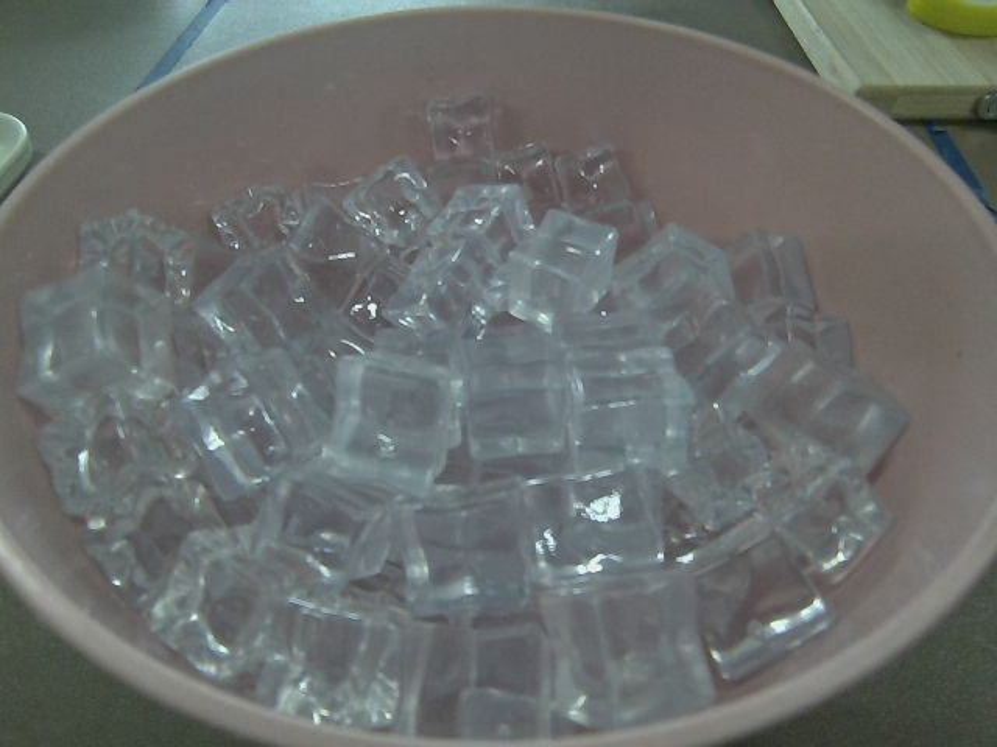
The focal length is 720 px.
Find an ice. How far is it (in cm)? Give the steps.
Position in the image: (563, 265)
Opposite edges: (512, 255), (607, 289)
Size in the image = √((607 − 512)² + (289 − 255)²) = 101 px
Real size ≈ 2.7 cm
Distance from the camera = focal length × real size ÷ size in the image = 720 × 2.7 ÷ 101 = 19.2 cm
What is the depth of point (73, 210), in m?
0.17
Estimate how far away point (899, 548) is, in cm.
13.2
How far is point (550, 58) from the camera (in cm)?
21.6
